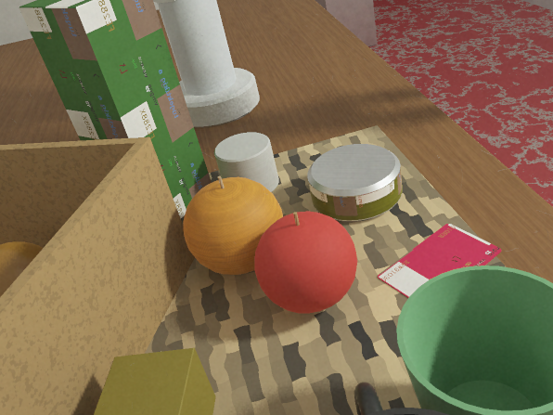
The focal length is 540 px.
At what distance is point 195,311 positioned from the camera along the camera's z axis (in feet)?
1.401

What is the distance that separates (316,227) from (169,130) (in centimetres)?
19.8

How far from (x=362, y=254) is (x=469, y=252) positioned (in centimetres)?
8.5

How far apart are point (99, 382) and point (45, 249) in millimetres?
95

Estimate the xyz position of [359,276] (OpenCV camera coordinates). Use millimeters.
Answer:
(65, 54, 420)

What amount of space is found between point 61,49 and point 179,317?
231mm

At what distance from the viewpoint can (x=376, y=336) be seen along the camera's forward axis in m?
0.369

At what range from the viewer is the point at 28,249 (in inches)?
16.91

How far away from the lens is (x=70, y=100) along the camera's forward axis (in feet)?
1.576

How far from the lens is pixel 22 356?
11.55 inches

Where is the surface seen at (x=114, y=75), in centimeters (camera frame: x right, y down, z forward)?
(-12.8, -10.5, 44.2)

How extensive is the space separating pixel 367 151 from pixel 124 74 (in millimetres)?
221

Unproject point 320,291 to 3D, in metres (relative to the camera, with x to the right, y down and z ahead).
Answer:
(0.030, 0.056, 0.362)

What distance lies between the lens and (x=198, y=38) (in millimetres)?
649

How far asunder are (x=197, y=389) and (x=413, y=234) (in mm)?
219

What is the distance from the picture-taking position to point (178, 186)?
52.4 cm

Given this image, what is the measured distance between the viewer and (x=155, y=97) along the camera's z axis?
48.0 cm

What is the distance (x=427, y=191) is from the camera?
491 mm
